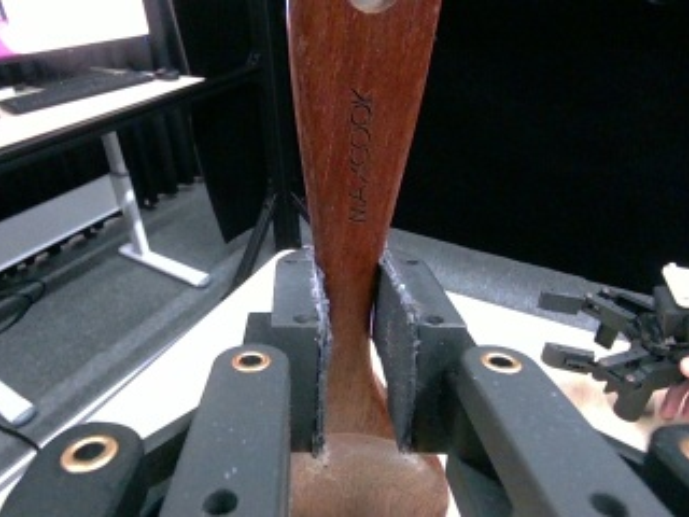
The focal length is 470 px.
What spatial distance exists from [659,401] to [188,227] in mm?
2098

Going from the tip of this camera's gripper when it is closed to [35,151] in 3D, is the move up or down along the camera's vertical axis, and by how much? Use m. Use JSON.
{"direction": "up", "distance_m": 0.245}

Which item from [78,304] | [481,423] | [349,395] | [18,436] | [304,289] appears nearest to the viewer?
[481,423]

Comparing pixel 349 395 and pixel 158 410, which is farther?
pixel 158 410

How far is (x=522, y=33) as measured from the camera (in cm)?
113.2

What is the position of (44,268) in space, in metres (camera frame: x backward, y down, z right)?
(-1.960, 0.043, -1.332)

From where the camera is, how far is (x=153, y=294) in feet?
5.904

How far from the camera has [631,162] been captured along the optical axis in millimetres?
1136

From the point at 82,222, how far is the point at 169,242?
44.5 centimetres

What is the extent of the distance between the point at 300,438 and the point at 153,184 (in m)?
2.632

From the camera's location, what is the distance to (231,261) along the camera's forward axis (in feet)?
6.572

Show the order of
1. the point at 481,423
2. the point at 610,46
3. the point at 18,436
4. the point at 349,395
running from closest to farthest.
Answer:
the point at 481,423
the point at 349,395
the point at 610,46
the point at 18,436

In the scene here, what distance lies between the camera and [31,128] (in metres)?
1.080

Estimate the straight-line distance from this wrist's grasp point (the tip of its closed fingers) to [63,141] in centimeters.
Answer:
116.6

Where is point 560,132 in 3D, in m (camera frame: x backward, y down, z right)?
(-1.194, -0.310, 0.529)

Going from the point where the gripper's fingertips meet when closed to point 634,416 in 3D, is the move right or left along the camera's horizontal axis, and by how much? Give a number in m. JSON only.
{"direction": "right", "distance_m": 0.270}

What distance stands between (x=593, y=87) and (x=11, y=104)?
150.2cm

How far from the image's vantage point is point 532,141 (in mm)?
1242

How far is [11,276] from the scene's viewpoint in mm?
1913

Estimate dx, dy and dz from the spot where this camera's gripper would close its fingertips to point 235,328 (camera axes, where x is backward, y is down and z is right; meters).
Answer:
(-0.503, 0.086, -0.146)

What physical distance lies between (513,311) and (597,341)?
14.5cm

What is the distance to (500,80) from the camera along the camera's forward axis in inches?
47.74

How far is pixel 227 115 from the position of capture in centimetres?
160.6

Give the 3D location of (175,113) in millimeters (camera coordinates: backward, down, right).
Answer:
(-2443, -782, -911)

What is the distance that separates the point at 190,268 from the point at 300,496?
1890mm

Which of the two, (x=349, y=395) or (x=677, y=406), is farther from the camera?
(x=677, y=406)
